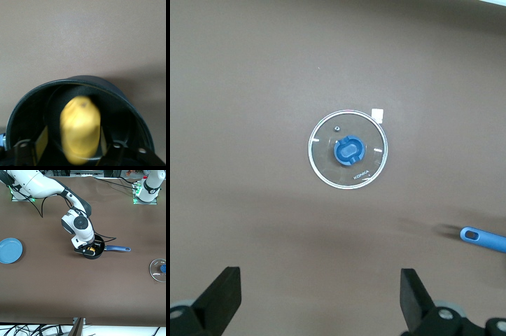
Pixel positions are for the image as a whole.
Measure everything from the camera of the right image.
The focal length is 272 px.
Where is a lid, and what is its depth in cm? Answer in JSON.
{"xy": [349, 150], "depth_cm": 54.0}
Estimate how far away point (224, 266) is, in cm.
60.6
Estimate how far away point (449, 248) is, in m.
0.624
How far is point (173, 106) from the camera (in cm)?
56.7
